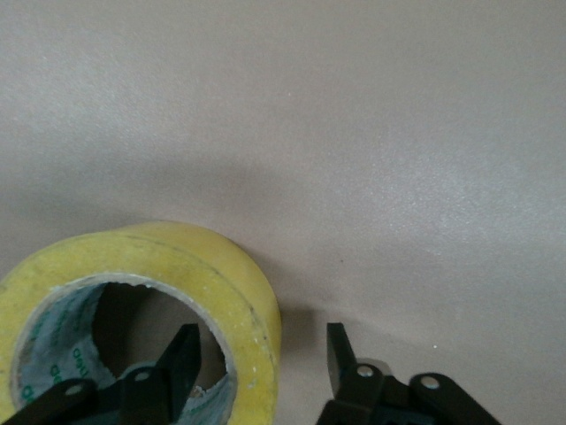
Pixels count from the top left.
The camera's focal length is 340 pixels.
the surface at (95, 78) camera distance = 16 cm
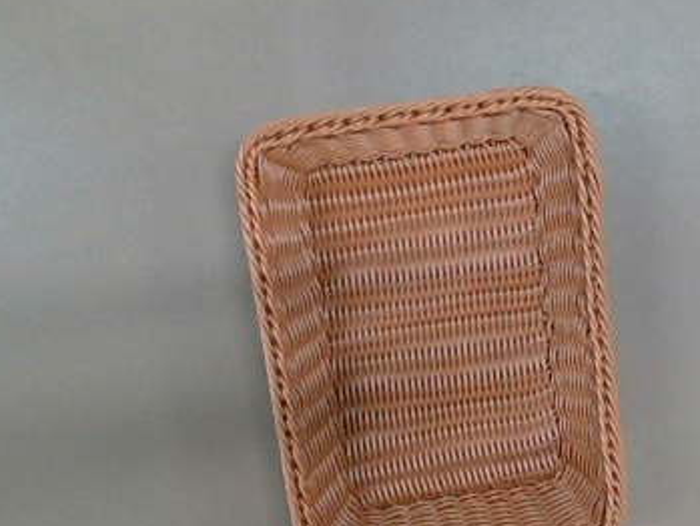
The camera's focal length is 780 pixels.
the surface at (15, 414) camera distance = 66 cm
